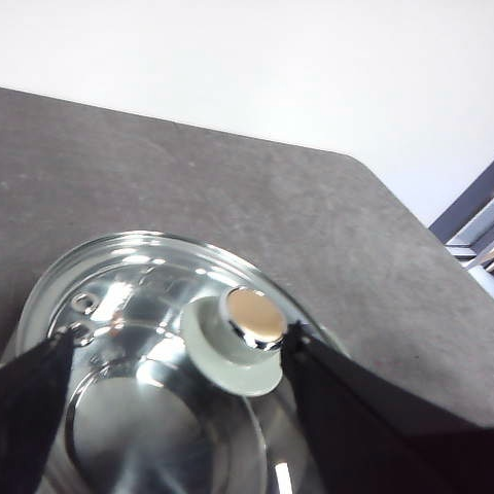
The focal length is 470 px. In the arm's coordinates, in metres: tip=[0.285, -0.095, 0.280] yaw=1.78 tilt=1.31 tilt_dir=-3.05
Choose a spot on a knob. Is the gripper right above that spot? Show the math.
Knob: at (252, 326)
Going straight down, the gripper lands: below the picture
Error right in the picture: about 0.072 m
Error up in the picture: about 0.097 m
Picture right, in the arm's axes = (cos(yaw), sin(yaw)) = (cos(1.78), sin(1.78)) = (-0.208, 0.978)
Picture up, in the arm's axes = (-sin(yaw), cos(yaw)) = (-0.978, -0.208)
Move = error right * picture right + error up * picture up = 0.072 * (-0.208, 0.978) + 0.097 * (-0.978, -0.208) = (-0.110, 0.050) m
New position = tip + move = (0.285, -0.095) + (-0.110, 0.050) = (0.175, -0.045) m
Length of the move = sqrt((-0.110)^2 + 0.050^2) = 0.121 m
Lined up (within 0.02 m)? 0.121 >= 0.02, so no
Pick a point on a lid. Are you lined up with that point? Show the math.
Lid: at (141, 340)
Going straight down, the gripper lands: below the picture
Error right in the picture: about 0.045 m
Error up in the picture: about 0.180 m
Picture right, in the arm's axes = (cos(yaw), sin(yaw)) = (cos(1.78), sin(1.78)) = (-0.208, 0.978)
Picture up, in the arm's axes = (-sin(yaw), cos(yaw)) = (-0.978, -0.208)
Move = error right * picture right + error up * picture up = 0.045 * (-0.208, 0.978) + 0.180 * (-0.978, -0.208) = (-0.185, 0.007) m
New position = tip + move = (0.285, -0.095) + (-0.185, 0.007) = (0.100, -0.088) m
Length of the move = sqrt((-0.185)^2 + 0.007^2) = 0.185 m
Lined up (within 0.02 m)? 0.185 >= 0.02, so no
